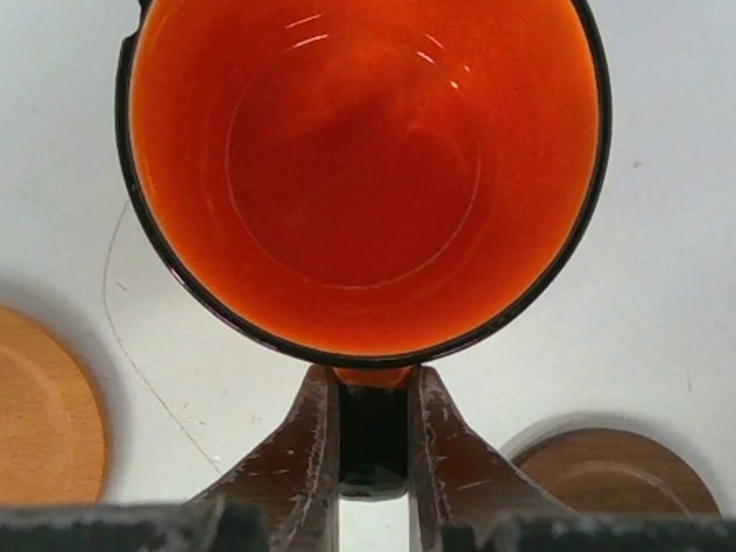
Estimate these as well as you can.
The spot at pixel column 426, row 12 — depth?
0.150 m.
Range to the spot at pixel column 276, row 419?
0.218 m.
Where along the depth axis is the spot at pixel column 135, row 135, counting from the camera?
0.123 m.
